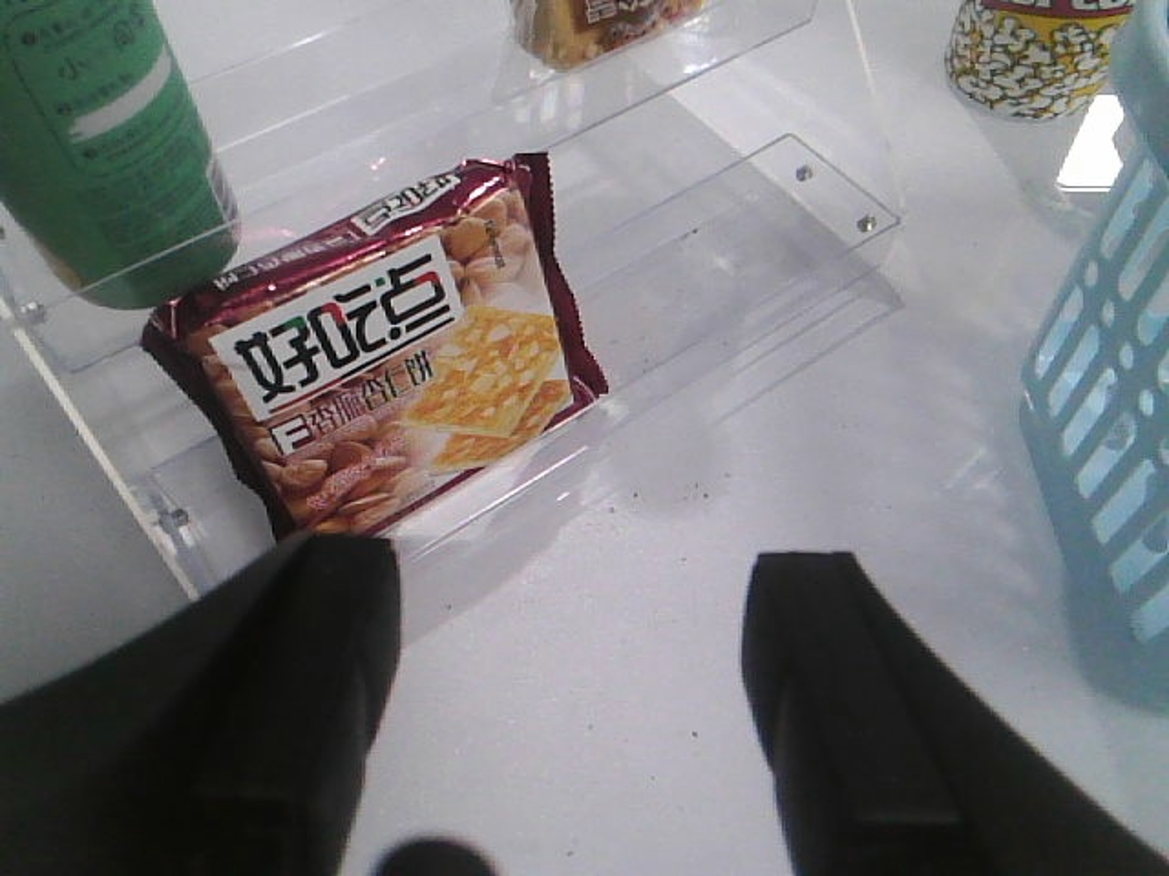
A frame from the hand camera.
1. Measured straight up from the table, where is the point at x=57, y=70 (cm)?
19.5cm
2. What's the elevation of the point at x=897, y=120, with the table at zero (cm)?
0.0cm
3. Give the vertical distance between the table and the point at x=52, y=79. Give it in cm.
19.3cm
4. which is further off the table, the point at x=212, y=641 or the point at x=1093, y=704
the point at x=212, y=641
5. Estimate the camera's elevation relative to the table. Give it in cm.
34.3cm
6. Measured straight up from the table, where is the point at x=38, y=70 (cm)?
19.6cm
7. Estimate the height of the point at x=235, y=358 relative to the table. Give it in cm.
11.6cm
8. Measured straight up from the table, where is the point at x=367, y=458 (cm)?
5.8cm
